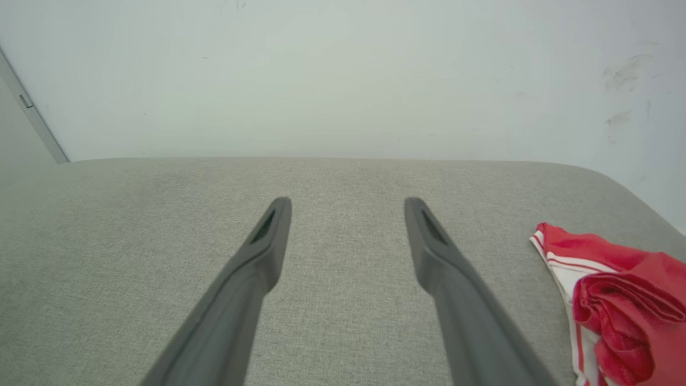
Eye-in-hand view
The camera is separated from the spot at pixel <249, 150> by seventy-two centimetres.
The camera is separated from the garment at <638, 300> by nineteen centimetres.
The camera is separated from the spot at pixel <564, 140> by fifty-nine centimetres.
The camera is separated from the spot at pixel <583, 76> by fifty-two centimetres.
The camera is separated from the spot at pixel <507, 132> by sixty centimetres.
The camera is separated from the spot at pixel <647, 233> by thirty-one centimetres.
In camera coordinates, the spot at pixel <377, 198> has a depth of thirty-eight centimetres.
